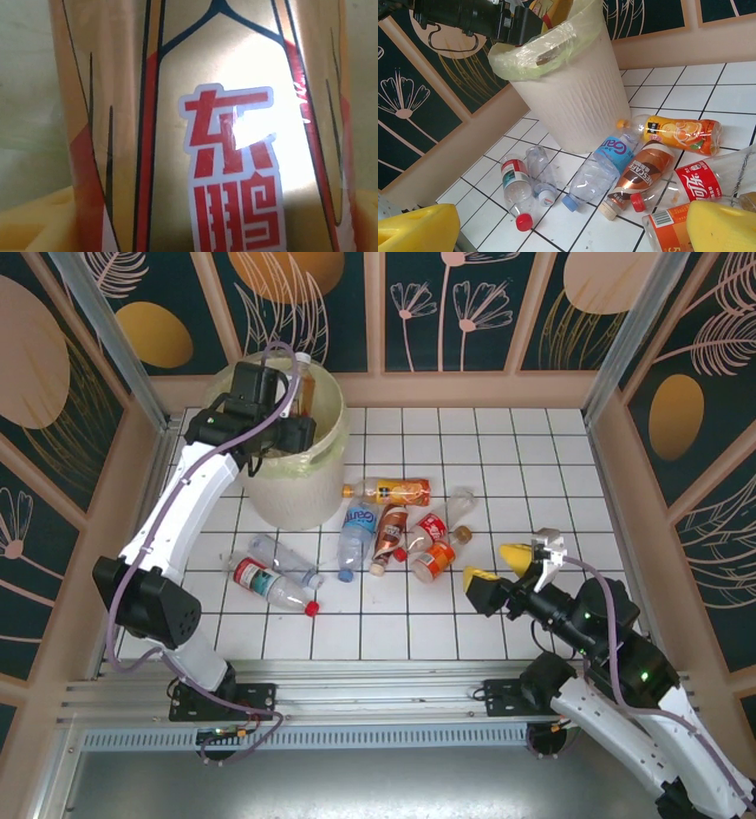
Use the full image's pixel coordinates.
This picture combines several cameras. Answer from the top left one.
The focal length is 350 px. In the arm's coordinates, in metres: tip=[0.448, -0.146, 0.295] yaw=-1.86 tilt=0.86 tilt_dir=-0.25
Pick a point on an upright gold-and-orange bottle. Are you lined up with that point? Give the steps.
Upright gold-and-orange bottle: pixel (203, 85)
Going straight down, the gripper lands at: (224, 203)
Offset right in the picture ≈ -0.002 m
Offset up in the picture ≈ 0.020 m
Picture right, in the arm's axes = (cos(yaw), sin(yaw)) = (cos(-1.86), sin(-1.86)) = (-0.285, -0.958)
Picture up, in the arm's axes = (-sin(yaw), cos(yaw)) = (0.958, -0.285)
Move = offset right × picture right + offset up × picture up = -0.002 × (-0.285, -0.958) + 0.020 × (0.958, -0.285) = (0.020, -0.004) m
Goal = tip + move = (0.448, -0.146) + (0.020, -0.004) = (0.468, -0.150) m
Distance to move = √(0.020² + (-0.004)²) = 0.02040 m
Lined up (within 0.02 m)? 0.02040 ≥ 0.02, so no
